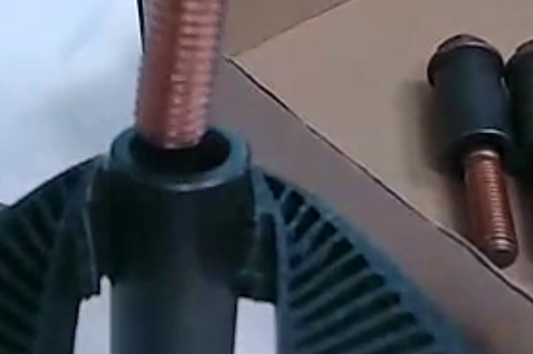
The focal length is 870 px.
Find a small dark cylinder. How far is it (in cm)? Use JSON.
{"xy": [174, 214], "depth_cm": 11.1}
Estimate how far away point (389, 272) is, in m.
0.105
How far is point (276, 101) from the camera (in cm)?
20.5
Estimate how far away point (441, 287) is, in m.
0.171
